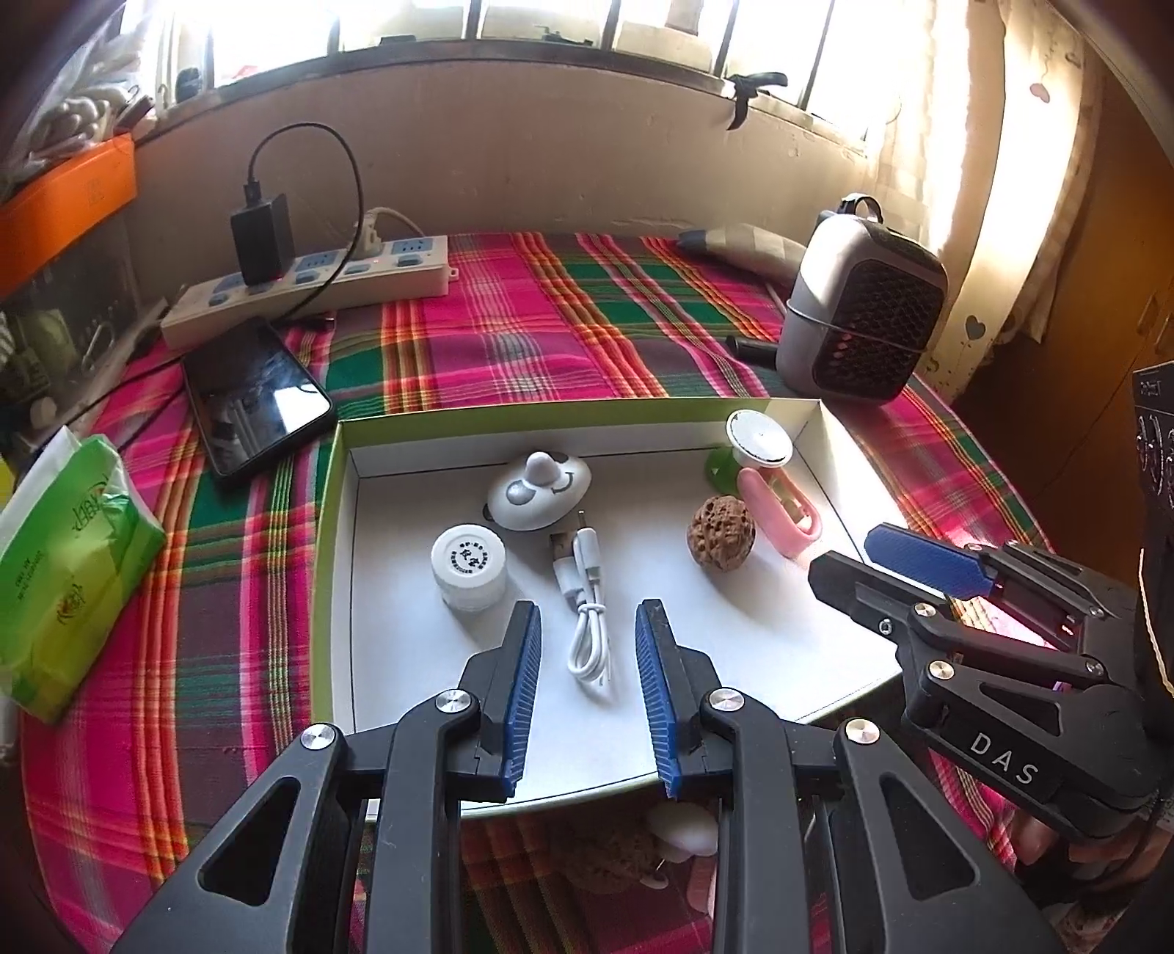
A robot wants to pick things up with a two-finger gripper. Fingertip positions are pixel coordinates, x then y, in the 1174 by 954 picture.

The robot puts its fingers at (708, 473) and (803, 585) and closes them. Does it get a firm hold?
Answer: No

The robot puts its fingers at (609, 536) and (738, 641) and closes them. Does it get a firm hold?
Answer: No

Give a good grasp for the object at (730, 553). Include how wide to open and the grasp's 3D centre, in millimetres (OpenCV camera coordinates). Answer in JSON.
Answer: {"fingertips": [[664, 519], [757, 582]], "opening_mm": 48, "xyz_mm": [53, 22, 185]}

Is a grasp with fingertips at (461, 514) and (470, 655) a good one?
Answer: Yes

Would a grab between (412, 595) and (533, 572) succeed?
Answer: Yes

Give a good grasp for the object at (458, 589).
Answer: [[462, 649], [480, 517]]

